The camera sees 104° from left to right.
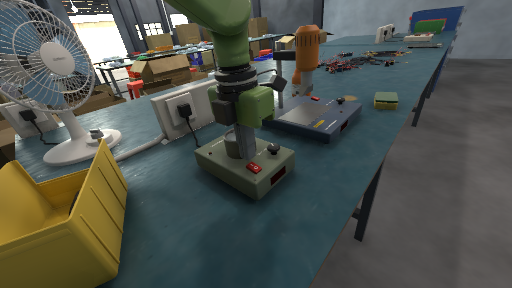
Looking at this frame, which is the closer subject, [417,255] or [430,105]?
[417,255]

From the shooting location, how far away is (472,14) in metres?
3.805

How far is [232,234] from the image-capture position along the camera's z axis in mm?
327

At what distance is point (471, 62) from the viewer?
381.5 cm

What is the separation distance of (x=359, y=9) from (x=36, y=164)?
249.23 inches

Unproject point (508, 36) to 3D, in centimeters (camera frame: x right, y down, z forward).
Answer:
(458.3, -195.1, 364.4)

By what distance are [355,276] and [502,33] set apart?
5.554 metres

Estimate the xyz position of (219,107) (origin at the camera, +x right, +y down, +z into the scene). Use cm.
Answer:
(-5.3, -5.3, 29.3)

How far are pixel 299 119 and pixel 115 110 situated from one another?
913 mm

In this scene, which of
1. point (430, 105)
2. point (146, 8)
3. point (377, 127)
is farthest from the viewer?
point (146, 8)

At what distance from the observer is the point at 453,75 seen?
10.726 ft

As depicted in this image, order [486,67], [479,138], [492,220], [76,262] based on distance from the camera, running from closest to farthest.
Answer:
[76,262]
[492,220]
[479,138]
[486,67]

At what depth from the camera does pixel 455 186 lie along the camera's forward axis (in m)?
1.320

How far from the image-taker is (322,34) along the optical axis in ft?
11.952

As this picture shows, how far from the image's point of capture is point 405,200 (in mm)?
1267

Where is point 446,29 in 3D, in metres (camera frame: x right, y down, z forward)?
(2.277, -1.368, 2.399)

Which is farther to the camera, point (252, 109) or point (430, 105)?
point (430, 105)

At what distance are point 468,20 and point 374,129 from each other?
552.4 cm

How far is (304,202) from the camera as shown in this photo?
368 mm

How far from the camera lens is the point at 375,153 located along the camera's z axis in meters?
0.471

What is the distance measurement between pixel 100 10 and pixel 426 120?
733.2cm

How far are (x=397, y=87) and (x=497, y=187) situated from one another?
45.66 inches

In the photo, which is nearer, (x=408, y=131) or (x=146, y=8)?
(x=408, y=131)
